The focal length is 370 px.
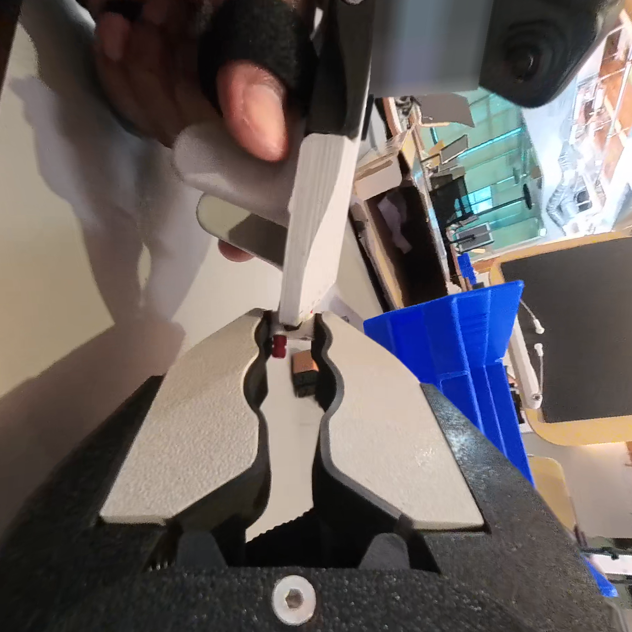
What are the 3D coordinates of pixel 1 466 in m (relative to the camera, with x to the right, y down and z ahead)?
(-0.088, 0.042, 0.094)

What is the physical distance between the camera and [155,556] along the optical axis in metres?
0.055

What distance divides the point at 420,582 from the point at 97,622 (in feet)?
0.142

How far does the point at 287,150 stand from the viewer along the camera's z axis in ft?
0.391

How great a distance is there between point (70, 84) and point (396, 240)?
0.604 metres

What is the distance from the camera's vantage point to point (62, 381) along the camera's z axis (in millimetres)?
115

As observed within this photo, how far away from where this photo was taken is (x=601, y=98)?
5405 mm

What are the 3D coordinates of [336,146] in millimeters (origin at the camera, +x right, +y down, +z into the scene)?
(5, -48, 111)

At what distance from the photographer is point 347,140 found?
4.38 inches

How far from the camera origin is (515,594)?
5.4 cm

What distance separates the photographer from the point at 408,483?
6.9 cm

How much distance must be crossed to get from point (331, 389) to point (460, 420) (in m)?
0.032

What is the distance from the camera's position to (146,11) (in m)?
0.144

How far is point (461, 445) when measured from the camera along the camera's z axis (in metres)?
0.079

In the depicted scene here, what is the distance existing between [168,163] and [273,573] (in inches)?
7.87

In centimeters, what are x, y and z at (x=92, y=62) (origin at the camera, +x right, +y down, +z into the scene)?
(-10.1, -11.3, 16.9)
